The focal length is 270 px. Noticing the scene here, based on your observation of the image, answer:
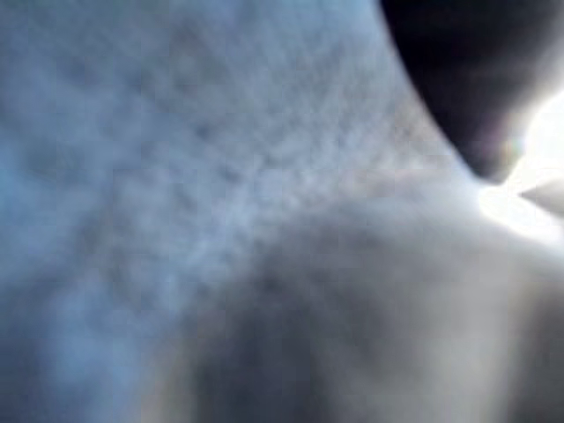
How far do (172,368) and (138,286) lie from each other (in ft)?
0.073

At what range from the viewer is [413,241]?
5.7 centimetres

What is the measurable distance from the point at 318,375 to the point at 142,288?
3.9cm

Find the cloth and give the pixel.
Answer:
(220, 211)

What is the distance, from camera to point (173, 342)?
0.222ft

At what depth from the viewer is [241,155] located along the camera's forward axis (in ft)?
0.222

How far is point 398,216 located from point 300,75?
4.2 cm

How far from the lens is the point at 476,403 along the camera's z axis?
4.6cm

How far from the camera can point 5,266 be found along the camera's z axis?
48 millimetres

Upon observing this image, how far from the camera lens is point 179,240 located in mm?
65

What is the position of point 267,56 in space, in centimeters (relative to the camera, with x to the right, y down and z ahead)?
(-0.4, -3.9, 6.3)

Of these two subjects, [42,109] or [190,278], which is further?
[190,278]

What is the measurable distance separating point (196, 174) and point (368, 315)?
0.048 meters

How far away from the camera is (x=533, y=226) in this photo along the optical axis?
6.3cm

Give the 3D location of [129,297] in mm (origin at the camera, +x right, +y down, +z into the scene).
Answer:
(-35, 16, 61)

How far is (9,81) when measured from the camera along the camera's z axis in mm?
45
